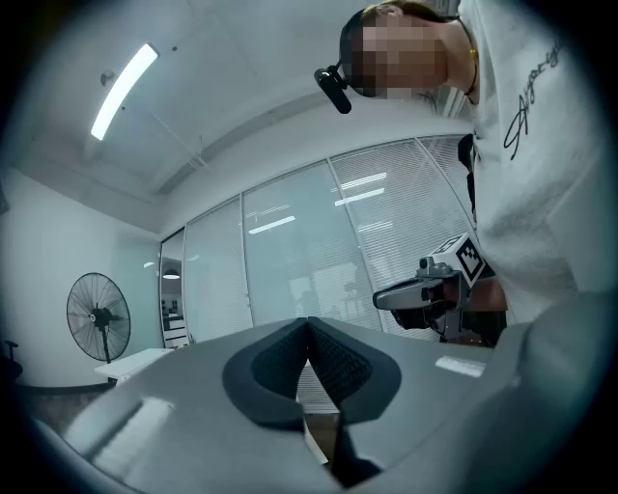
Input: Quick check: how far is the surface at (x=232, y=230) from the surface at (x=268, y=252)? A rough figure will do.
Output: 2 feet
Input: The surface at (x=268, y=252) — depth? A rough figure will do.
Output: 4 feet
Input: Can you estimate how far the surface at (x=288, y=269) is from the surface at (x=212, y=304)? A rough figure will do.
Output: 3 feet
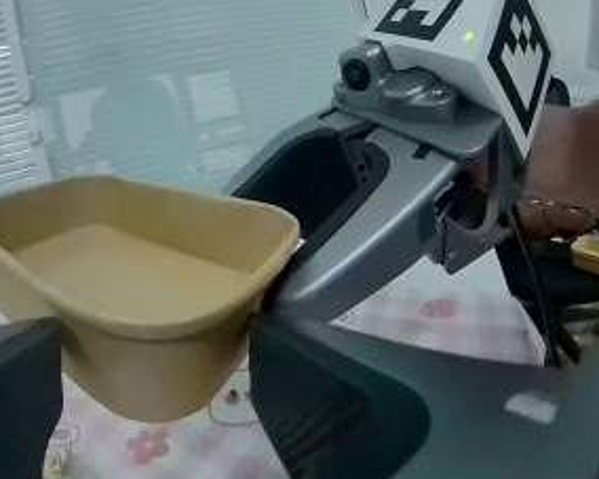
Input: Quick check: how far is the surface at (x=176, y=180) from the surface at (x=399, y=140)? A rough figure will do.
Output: 2 feet
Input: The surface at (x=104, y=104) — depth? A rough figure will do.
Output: 2 feet
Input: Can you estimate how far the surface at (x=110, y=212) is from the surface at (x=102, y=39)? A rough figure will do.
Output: 2 feet
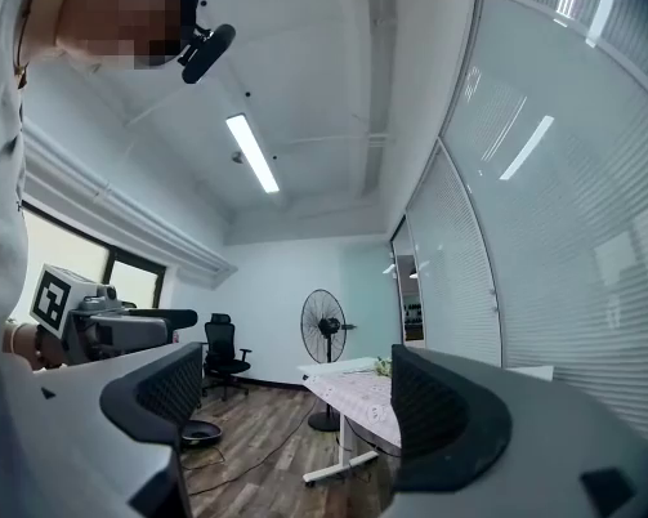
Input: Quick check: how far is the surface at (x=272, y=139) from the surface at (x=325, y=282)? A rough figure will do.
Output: 8 feet
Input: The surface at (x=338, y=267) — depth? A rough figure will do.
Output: 10 feet
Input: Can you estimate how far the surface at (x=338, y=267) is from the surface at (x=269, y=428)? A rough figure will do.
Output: 8 feet
